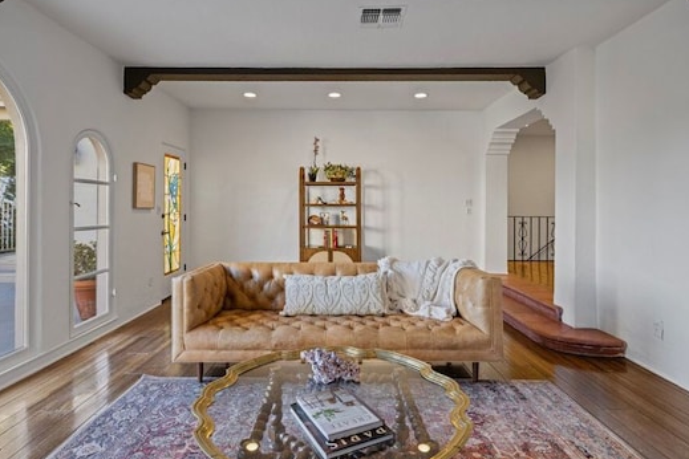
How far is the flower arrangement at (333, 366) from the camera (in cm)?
213.3
